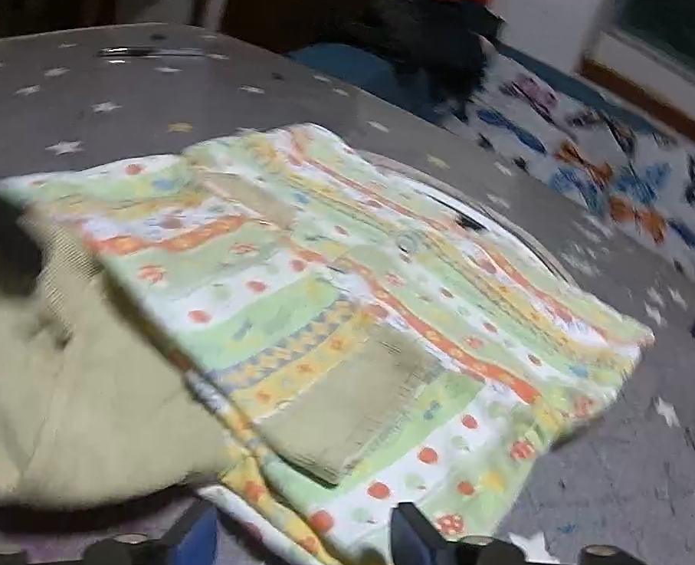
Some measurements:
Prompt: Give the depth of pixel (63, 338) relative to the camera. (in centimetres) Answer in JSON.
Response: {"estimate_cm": 18.8}

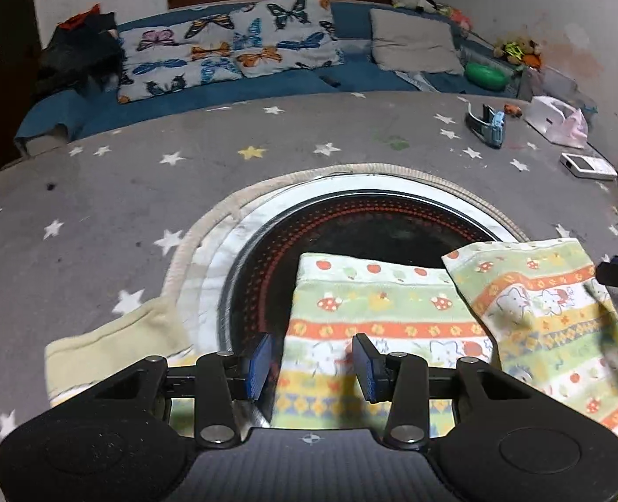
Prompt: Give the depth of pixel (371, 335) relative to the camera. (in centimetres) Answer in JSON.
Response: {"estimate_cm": 18.8}

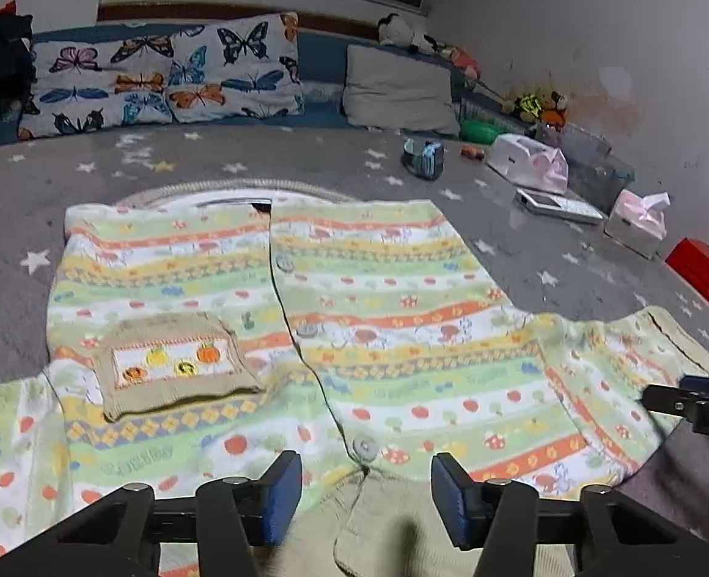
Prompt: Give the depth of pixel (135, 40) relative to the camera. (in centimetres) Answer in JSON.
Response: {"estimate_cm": 147.5}

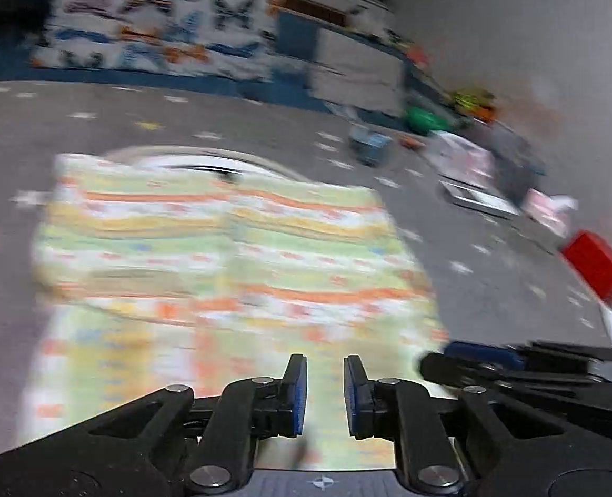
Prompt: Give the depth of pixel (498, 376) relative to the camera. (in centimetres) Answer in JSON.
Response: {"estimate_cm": 18.4}

